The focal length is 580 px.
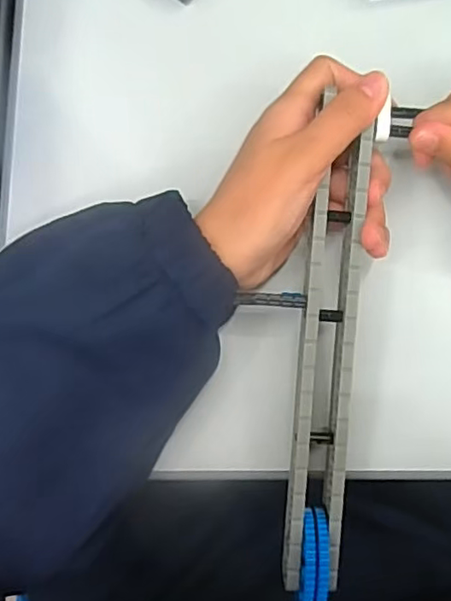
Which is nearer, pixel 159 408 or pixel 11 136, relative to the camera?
pixel 159 408

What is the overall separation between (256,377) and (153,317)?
8.3 centimetres

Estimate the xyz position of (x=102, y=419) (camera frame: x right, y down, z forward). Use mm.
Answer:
(-55, 54, 276)

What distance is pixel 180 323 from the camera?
271 millimetres

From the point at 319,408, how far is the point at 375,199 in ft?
0.387

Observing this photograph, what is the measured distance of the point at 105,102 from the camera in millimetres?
339

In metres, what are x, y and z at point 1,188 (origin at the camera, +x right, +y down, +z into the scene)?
(-0.120, -0.062, 0.334)

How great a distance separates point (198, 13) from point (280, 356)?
0.672 ft

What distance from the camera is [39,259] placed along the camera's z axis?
0.983ft

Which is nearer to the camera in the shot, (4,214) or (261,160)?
(261,160)

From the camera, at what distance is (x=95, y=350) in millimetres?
263

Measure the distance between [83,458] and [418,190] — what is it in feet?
0.743

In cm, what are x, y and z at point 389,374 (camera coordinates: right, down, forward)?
(9.3, 4.1, 32.0)

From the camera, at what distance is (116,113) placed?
0.339 m

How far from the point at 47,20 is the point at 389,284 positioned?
24.6cm

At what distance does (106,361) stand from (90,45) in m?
0.189

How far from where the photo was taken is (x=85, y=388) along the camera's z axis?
0.269m

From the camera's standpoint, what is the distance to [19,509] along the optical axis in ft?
0.883

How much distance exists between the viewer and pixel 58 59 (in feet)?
1.117

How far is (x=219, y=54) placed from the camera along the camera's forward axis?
341 mm
